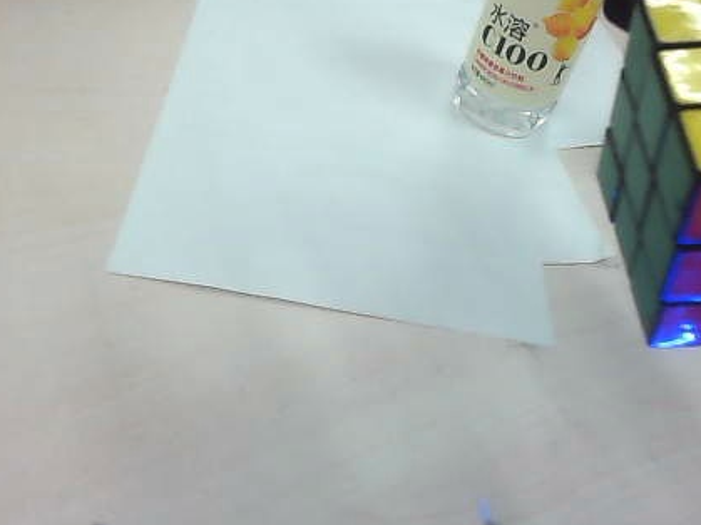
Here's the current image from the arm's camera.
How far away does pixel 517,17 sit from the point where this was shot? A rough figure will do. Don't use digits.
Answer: sixteen inches
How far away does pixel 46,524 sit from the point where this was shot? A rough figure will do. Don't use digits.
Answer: ten inches
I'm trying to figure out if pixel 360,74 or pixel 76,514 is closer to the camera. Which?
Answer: pixel 76,514
